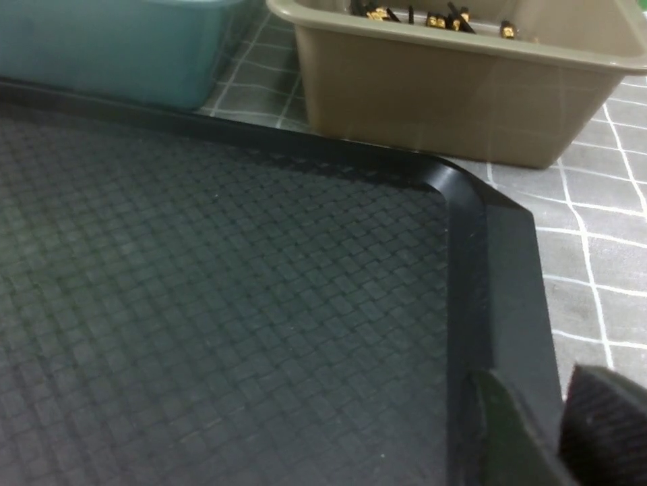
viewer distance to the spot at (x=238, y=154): 0.39 metres
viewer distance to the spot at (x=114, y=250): 0.31 metres
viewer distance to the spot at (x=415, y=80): 0.38 metres
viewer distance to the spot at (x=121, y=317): 0.28 metres
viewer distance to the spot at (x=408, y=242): 0.34 metres
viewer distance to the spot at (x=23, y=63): 0.42 metres
